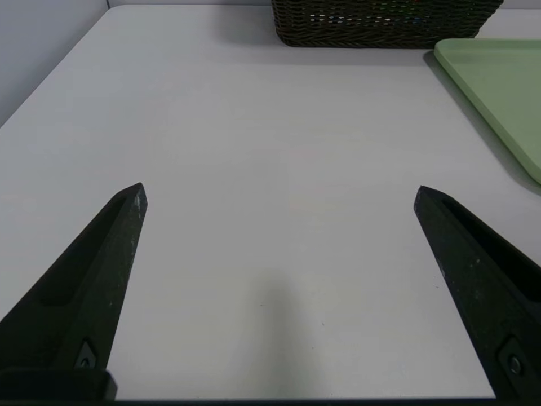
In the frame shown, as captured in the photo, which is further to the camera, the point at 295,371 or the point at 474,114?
the point at 474,114

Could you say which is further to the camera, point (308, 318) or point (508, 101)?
point (508, 101)

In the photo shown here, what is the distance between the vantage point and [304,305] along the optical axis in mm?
193

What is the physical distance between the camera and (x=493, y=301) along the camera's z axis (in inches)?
3.34

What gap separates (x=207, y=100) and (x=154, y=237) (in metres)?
0.169

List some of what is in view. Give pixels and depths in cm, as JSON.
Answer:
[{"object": "tray", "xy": [540, 96], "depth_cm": 35.5}, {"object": "dark basket", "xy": [382, 26], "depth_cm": 41.9}]

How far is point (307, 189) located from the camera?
258 millimetres

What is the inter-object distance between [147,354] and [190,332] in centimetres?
2.2

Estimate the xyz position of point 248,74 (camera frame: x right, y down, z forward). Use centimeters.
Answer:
(-2.4, -13.5, 38.2)

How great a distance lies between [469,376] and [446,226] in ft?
0.350

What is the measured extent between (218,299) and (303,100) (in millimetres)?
220

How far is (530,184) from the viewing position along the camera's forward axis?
0.880 ft

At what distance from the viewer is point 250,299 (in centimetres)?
19.5

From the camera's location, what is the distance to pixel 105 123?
311mm

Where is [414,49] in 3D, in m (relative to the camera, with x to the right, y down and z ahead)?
(0.170, -0.181, 0.437)

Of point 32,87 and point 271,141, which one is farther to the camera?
point 32,87

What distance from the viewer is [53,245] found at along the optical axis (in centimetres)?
21.6

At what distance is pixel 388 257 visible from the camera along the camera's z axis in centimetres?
21.7
